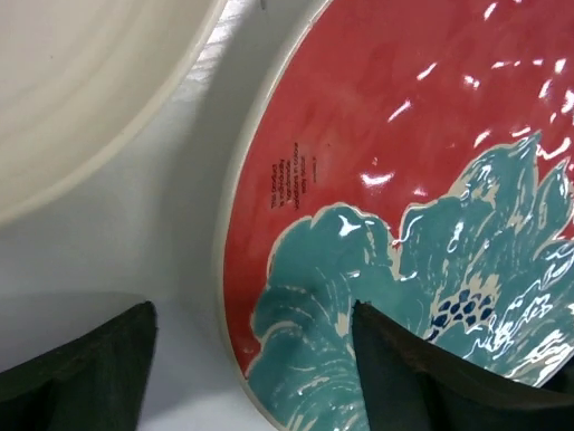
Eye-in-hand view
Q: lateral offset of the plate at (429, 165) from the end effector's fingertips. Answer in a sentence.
It's 6.6 centimetres right.
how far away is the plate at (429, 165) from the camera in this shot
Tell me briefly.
16.1 centimetres.
